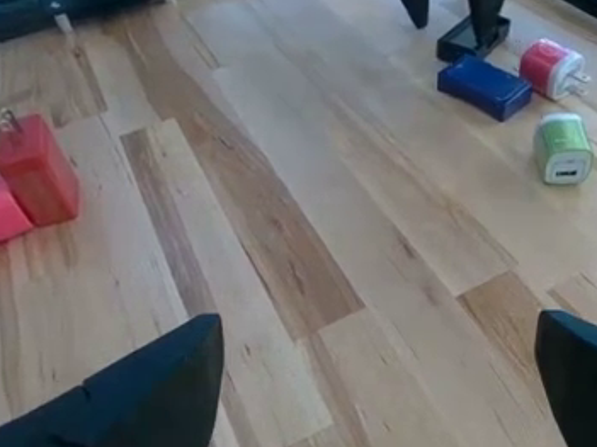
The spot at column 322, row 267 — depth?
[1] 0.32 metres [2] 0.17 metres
1
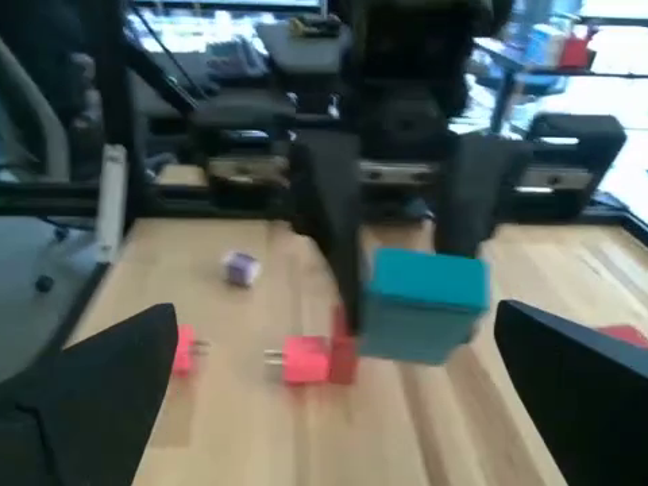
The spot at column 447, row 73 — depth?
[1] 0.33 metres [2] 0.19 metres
2
